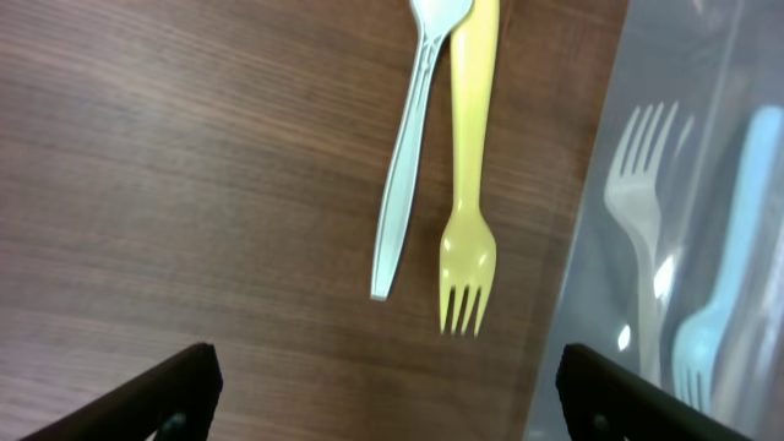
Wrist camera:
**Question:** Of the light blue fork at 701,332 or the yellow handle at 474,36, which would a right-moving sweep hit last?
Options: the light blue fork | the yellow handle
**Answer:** the light blue fork

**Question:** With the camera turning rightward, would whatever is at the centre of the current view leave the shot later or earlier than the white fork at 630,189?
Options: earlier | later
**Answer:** earlier

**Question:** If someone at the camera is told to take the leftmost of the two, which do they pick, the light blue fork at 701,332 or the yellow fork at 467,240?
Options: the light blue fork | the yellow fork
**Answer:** the yellow fork

